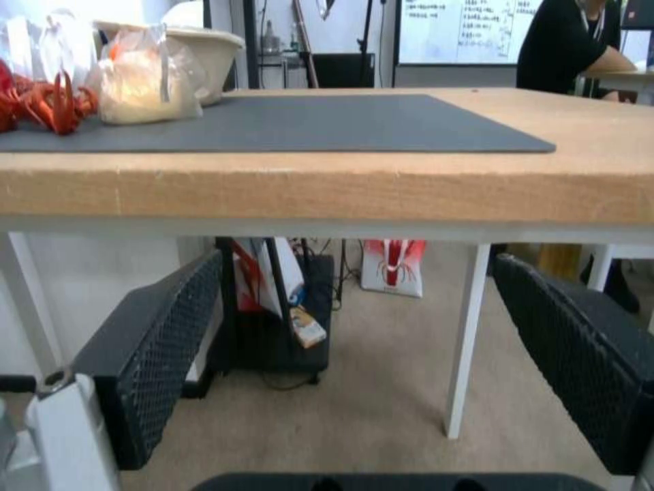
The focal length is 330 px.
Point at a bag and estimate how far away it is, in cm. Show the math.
Location: (392, 261)
Edges: (362, 264), (420, 268)
Size in pixels = sqrt((420 - 362)^2 + (268 - 264)^2) = 58 px
Real size ≈ 25.7 cm
Depth = focal length * real size / size in pixels = 330 * 25.7 / 58 = 146.2 cm
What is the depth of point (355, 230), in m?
0.179
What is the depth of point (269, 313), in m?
1.279
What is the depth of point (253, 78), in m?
1.372
